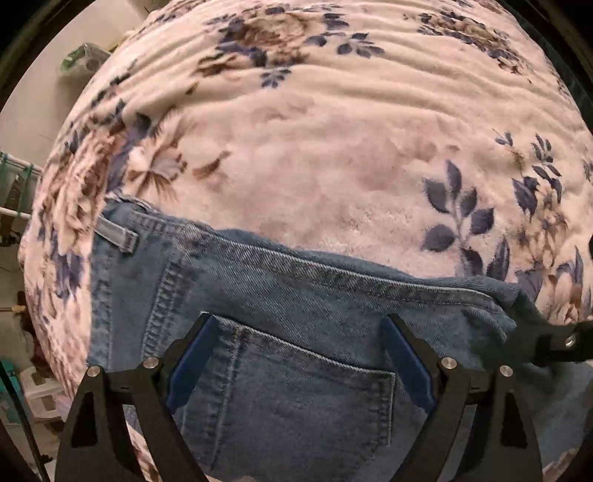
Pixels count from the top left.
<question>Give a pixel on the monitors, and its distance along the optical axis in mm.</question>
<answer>The camera can't see the monitors from here.</answer>
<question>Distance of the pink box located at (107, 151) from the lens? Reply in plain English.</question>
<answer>No pink box in view, so I can't say.</answer>
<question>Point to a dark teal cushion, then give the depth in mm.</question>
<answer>There isn't a dark teal cushion in this view.</answer>
